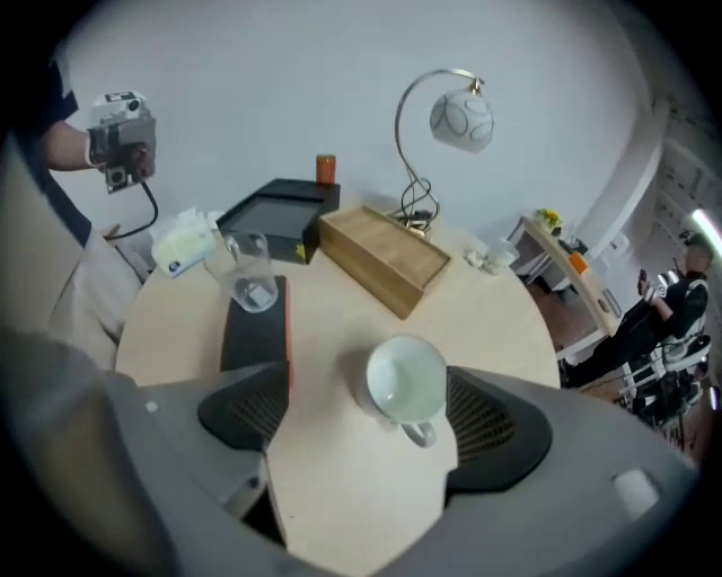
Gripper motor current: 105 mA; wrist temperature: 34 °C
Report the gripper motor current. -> The gripper motor current is 105 mA.
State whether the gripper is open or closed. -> It is open
I want to know how far the dark slab @ (257, 327) is from the camera. Measure in millimetres. Use a full sentence. -> The distance from the camera to the dark slab @ (257, 327) is 201 mm.
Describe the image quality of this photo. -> The view is a slightly soft fisheye image with dark, vignetted corners.
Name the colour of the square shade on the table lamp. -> The shade is rounded, and it's white with dark curved lines
Checking: how far is point (325, 179) from my camera right now? Measure in millimetres. Use a full sentence. -> The range from the camera to point (325, 179) is 431 mm.
Checking: how far is point (371, 263) from my camera right now? Measure in millimetres. Use a full sentence. -> Point (371, 263) lies at roughly 262 mm from the camera.
